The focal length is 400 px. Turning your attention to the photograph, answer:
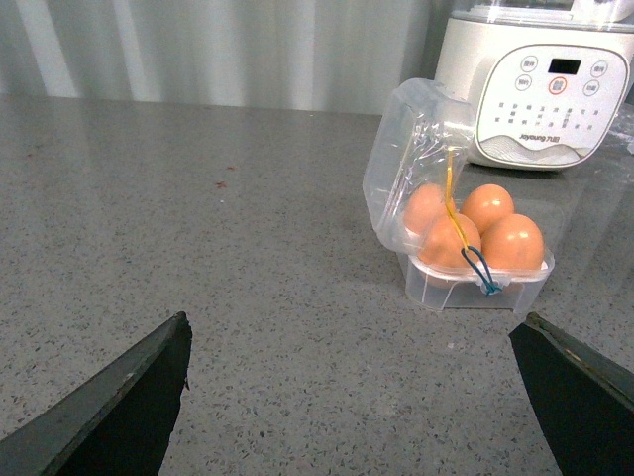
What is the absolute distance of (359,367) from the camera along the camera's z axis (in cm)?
22.5

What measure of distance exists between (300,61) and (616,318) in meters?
0.604

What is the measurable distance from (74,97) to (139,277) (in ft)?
2.097

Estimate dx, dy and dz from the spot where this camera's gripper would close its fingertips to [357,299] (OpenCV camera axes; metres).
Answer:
(0.019, 0.017, 0.174)

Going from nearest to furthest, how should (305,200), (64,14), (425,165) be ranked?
1. (425,165)
2. (305,200)
3. (64,14)

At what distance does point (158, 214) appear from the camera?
1.215ft

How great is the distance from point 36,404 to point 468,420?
218 millimetres

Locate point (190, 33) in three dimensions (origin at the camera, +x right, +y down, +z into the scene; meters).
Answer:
(-0.215, -0.359, 0.669)

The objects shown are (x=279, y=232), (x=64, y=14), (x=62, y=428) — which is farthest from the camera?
(x=64, y=14)

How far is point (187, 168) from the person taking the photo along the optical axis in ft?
1.544

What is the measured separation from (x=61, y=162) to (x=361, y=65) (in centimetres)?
48.8

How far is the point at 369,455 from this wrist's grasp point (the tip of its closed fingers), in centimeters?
11.0

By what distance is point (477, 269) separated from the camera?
0.244 m

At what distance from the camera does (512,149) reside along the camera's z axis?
467mm

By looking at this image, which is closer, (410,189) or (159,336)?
(159,336)

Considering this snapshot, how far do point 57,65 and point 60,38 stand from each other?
50 mm

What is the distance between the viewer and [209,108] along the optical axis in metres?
0.728

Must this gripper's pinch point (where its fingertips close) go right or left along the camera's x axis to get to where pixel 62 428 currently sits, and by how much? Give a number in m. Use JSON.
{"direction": "left", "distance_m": 0.049}

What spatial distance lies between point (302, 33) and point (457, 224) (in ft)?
1.817

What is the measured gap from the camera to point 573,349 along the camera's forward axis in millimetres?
83

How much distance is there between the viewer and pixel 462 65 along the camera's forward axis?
46.9 cm

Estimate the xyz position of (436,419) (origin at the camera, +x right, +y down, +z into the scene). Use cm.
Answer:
(6.0, 8.8, 19.8)

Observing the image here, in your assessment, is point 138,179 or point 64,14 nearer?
point 138,179

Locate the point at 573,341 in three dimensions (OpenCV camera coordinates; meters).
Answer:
(0.056, 0.021, 0.086)

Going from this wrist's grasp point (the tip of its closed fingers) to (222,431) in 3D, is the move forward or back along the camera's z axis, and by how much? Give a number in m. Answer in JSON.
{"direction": "forward", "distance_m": 0.086}

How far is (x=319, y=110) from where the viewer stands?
0.730 meters

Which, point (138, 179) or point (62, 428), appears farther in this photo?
point (138, 179)
